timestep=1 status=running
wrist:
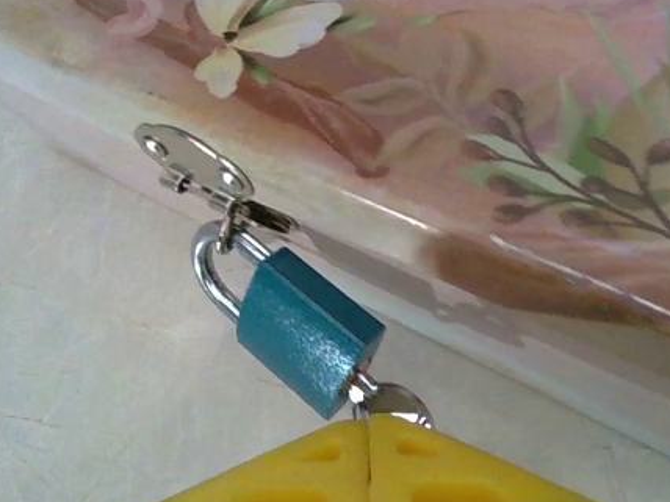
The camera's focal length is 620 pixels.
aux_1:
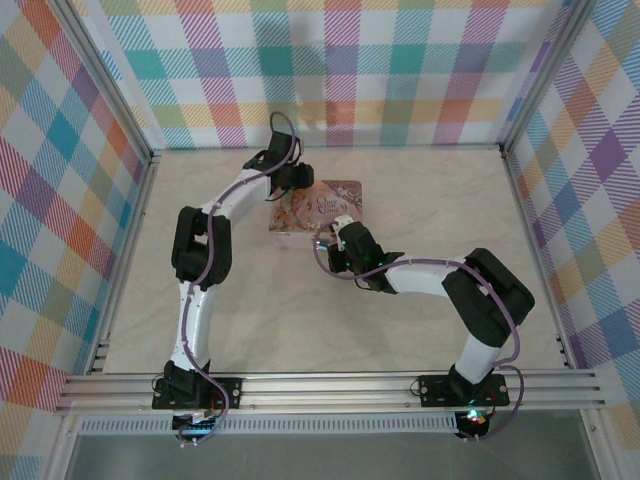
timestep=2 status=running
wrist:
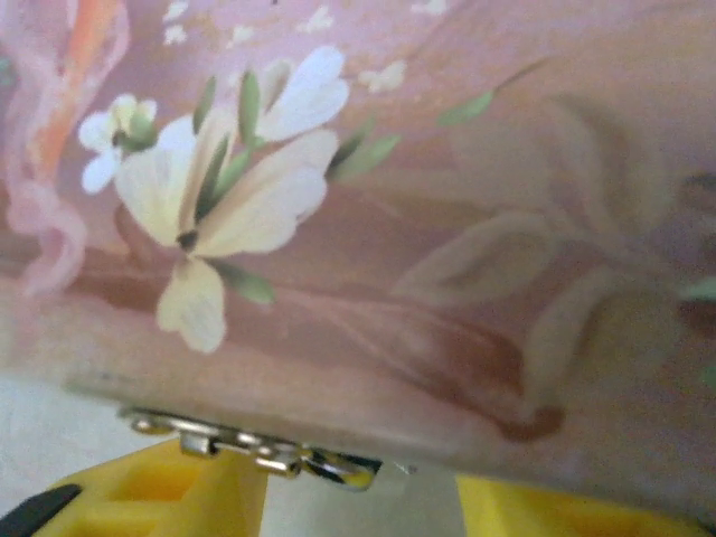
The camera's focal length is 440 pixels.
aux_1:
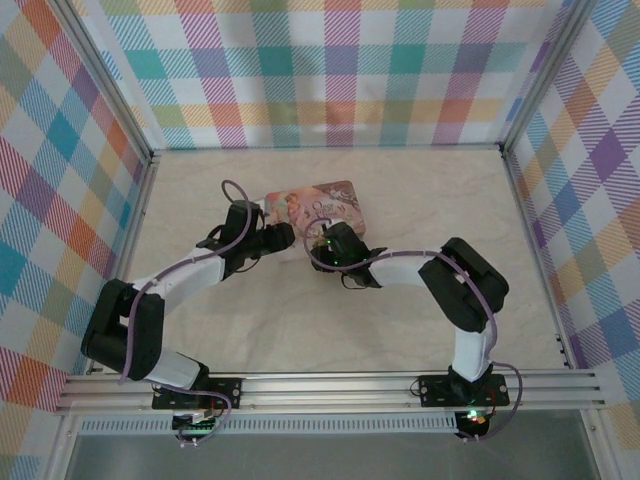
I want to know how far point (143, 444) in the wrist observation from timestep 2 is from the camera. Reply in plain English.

Approximately 13.7 cm.

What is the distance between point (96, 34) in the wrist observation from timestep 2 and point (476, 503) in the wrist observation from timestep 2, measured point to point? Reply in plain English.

Around 8.8 cm.

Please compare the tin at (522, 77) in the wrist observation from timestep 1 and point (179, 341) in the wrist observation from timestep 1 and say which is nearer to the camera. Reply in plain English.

The tin at (522, 77) in the wrist observation from timestep 1.

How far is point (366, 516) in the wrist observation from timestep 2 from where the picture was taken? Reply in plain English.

I'd say 11.1 cm.

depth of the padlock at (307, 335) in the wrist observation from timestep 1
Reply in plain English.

9.7 cm or so.

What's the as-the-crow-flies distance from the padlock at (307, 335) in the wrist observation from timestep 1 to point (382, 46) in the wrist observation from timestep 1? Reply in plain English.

Straight line: 4.5 cm.

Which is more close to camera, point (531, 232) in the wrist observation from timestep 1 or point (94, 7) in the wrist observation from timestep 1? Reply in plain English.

Point (531, 232) in the wrist observation from timestep 1 sits closer.

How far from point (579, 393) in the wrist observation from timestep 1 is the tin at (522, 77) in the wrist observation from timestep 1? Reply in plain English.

approx 6.9 cm

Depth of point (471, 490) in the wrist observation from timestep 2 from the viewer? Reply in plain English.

Maybe 7.3 cm.

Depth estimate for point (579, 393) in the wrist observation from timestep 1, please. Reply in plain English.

It's roughly 12.1 cm from the lens.

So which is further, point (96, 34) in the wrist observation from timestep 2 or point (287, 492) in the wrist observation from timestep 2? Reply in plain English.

Point (287, 492) in the wrist observation from timestep 2 is deeper.

